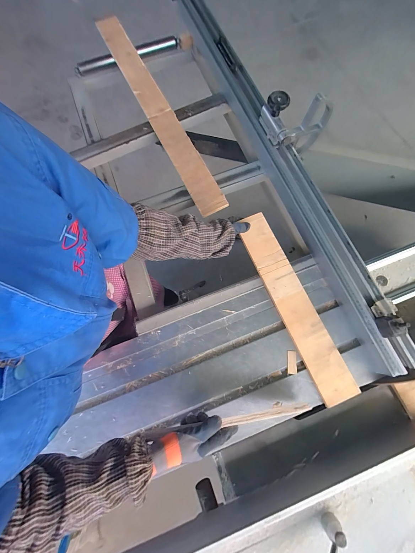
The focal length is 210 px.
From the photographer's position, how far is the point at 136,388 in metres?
0.541

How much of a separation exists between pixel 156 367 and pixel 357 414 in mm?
502

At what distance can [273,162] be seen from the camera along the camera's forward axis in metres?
0.633

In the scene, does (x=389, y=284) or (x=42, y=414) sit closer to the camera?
(x=42, y=414)

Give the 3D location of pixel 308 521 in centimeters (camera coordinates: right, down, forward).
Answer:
(19.7, 47.9, 41.7)

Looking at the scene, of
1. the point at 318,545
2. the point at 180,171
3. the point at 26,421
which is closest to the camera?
the point at 26,421

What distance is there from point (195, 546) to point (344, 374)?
458 millimetres

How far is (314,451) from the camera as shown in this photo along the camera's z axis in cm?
49.0

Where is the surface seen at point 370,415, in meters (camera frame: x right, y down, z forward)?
(0.390, 0.332, 0.511)

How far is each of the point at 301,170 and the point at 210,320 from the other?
495mm

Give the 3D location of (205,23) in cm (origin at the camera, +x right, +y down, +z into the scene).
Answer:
(-0.5, -85.0, 71.7)

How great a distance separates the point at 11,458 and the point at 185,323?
15.25 inches

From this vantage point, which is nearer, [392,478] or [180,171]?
[392,478]

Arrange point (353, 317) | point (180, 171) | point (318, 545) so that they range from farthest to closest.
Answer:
point (180, 171) → point (353, 317) → point (318, 545)

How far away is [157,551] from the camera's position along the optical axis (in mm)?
421

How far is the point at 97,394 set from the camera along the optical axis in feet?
1.755

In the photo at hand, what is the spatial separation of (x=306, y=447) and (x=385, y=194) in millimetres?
1269

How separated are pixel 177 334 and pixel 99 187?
0.393 metres

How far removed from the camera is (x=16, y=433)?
0.208 meters

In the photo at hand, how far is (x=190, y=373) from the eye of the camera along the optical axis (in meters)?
0.540

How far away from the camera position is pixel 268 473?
18.97 inches

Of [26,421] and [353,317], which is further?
[353,317]

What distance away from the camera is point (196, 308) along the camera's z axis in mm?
576
